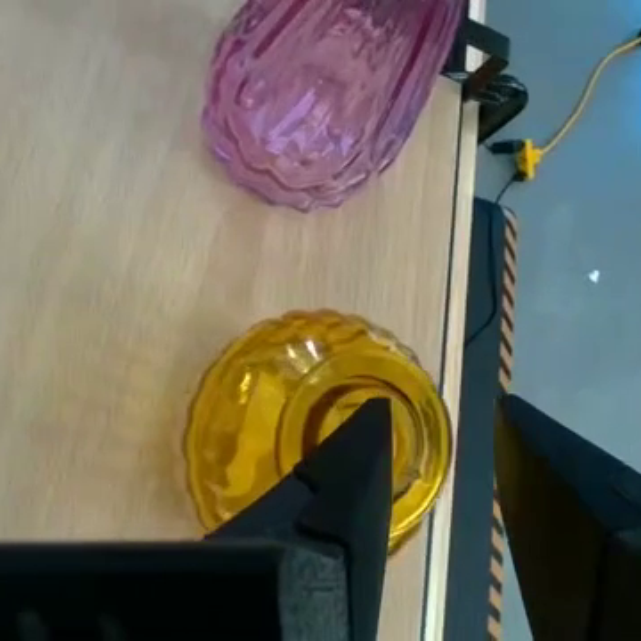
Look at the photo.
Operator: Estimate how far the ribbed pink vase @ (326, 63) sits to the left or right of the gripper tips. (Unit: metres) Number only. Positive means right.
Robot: -0.029
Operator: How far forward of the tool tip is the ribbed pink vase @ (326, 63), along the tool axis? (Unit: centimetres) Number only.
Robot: 8.2
